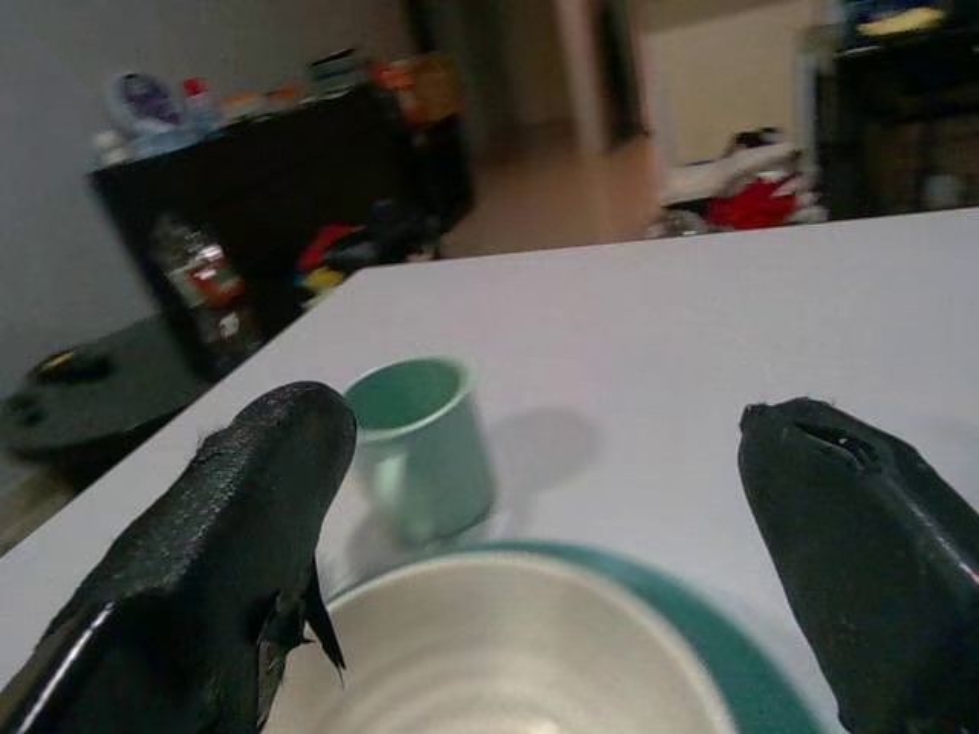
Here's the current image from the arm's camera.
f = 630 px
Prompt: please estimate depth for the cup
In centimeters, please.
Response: 29.0

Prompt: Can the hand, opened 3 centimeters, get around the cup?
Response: No

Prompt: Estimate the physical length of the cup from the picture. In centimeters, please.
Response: 9.8

